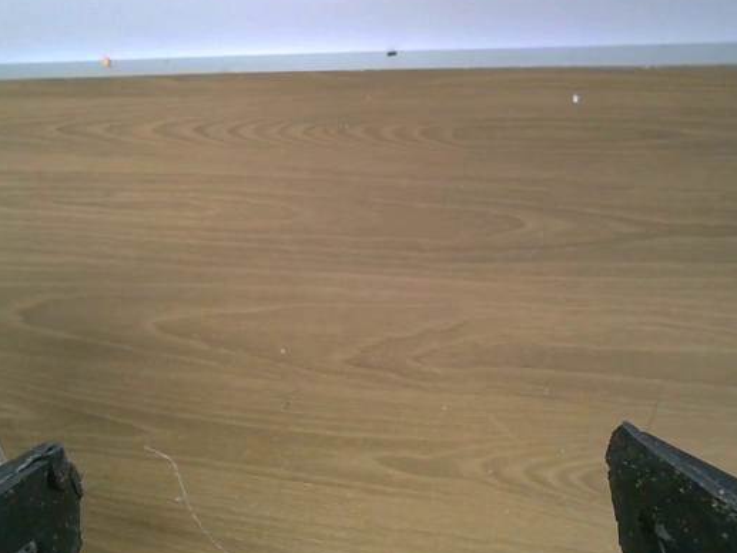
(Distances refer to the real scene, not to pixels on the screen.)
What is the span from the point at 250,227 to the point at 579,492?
0.268 meters

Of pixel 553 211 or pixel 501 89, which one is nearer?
pixel 553 211

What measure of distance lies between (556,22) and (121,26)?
36.8cm

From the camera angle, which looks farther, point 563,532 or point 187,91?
point 187,91

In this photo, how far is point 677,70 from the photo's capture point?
41.3 cm

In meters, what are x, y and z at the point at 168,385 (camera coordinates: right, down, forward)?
(-0.130, 0.071, 0.355)

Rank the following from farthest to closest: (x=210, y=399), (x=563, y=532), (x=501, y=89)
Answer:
(x=501, y=89) > (x=210, y=399) > (x=563, y=532)

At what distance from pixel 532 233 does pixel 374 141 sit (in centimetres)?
13.4

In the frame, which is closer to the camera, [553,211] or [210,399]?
[210,399]

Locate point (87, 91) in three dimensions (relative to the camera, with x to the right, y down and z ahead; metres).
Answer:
(-0.250, -0.164, 0.481)

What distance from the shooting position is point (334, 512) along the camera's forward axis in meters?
0.312

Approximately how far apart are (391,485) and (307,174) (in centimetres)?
22.5

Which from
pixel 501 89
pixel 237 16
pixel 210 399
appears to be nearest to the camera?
pixel 210 399

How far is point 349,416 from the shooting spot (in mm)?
334

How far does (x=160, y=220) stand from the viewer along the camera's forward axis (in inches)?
16.22

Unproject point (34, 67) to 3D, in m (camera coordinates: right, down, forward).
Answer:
(-0.324, -0.203, 0.522)

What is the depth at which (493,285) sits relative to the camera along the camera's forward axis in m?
0.359

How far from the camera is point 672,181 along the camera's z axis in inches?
14.79

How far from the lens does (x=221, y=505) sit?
1.051ft

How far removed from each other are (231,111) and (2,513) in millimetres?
417

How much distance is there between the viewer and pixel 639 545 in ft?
0.287

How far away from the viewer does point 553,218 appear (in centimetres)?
37.4

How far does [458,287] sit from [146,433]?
8.61 inches
